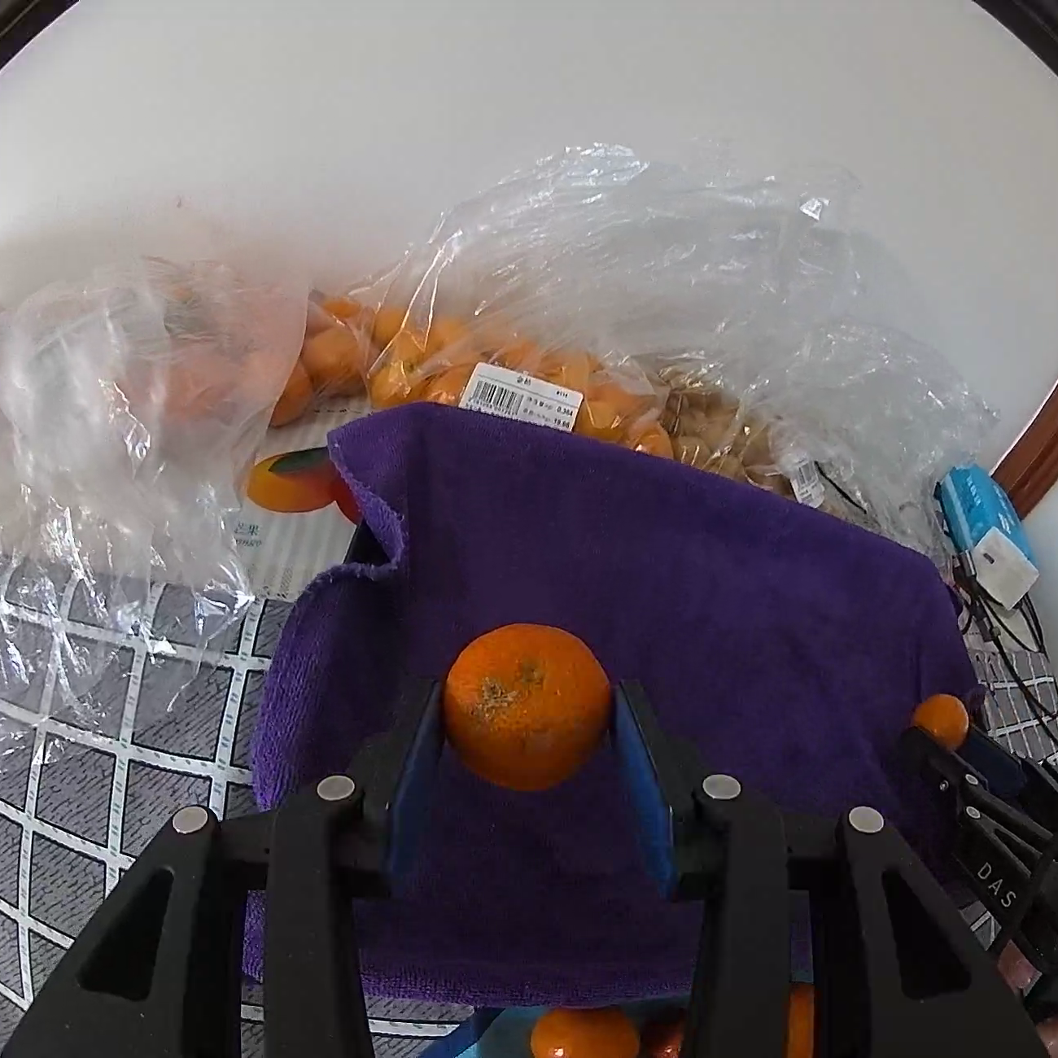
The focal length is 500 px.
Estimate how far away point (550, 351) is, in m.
0.247
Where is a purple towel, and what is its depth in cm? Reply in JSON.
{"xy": [785, 637], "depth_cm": 21.8}
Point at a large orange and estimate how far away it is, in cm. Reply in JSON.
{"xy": [527, 696], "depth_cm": 10.3}
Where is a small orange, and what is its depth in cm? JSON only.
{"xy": [939, 714], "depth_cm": 15.9}
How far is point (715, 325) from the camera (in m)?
0.268
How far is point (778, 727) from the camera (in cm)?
18.8
